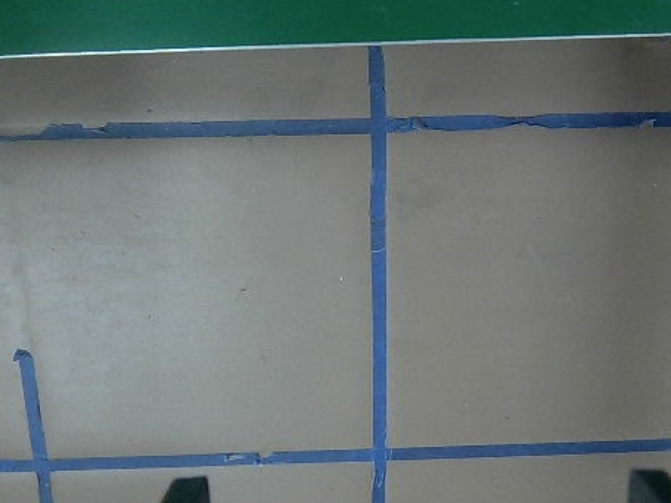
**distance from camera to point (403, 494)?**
Roughly 51.0 centimeters.

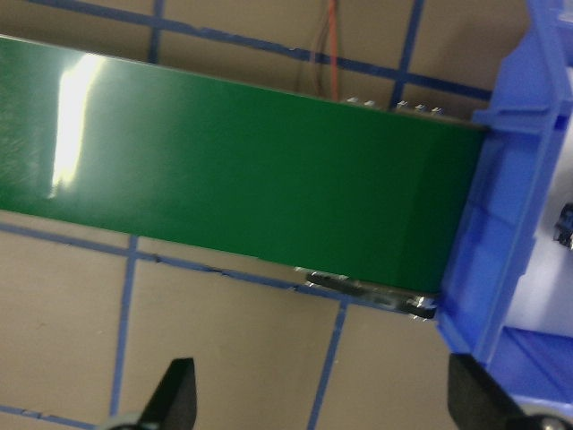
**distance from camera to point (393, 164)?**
Roughly 34.9 centimeters.

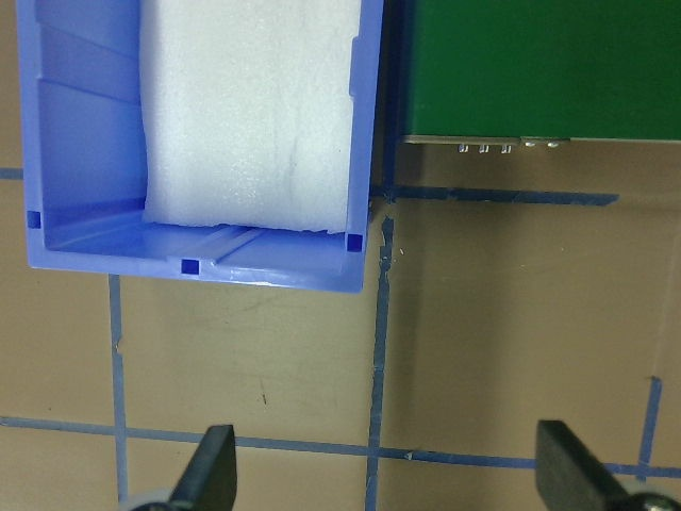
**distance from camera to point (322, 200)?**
Roughly 39.2 centimeters.

